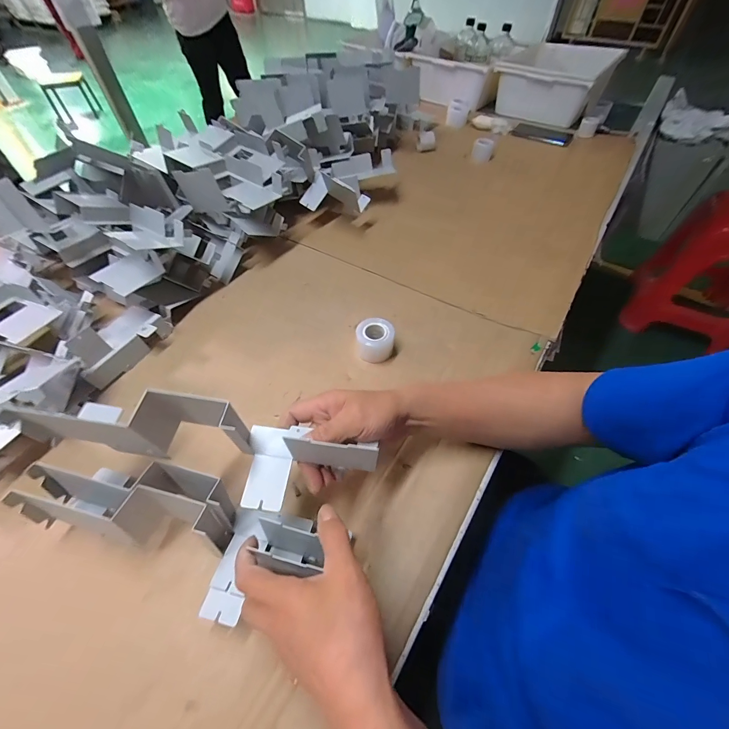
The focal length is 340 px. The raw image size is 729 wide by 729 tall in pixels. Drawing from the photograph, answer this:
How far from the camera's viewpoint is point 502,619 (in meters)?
0.369

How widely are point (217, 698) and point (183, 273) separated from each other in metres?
0.603

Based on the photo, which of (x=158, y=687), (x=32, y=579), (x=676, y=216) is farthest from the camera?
(x=676, y=216)

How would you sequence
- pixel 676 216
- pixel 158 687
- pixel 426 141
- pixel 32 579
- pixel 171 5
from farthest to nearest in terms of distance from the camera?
1. pixel 171 5
2. pixel 676 216
3. pixel 426 141
4. pixel 32 579
5. pixel 158 687

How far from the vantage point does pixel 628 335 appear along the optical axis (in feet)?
4.934

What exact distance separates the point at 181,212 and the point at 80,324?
0.860 feet

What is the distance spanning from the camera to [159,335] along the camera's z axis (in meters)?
0.561

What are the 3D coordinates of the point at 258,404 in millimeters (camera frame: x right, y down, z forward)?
(-151, 56, 493)

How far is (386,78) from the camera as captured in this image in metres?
0.915

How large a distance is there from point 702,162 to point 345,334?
1385 mm

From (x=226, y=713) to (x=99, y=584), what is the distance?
0.612 ft

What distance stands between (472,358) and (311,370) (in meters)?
0.251

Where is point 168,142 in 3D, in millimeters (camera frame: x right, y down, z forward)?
(-392, -443, 689)

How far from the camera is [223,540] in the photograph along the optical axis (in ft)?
1.219

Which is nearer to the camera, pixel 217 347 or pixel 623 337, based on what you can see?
pixel 217 347

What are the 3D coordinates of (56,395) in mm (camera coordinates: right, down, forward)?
(-414, 41, 463)

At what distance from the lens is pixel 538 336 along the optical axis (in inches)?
21.36

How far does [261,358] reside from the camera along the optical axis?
0.553 metres

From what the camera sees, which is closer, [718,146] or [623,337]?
[718,146]

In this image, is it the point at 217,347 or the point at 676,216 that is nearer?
the point at 217,347

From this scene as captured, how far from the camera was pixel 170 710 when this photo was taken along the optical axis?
0.308 metres

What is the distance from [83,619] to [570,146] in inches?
53.61

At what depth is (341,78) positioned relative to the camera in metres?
0.787
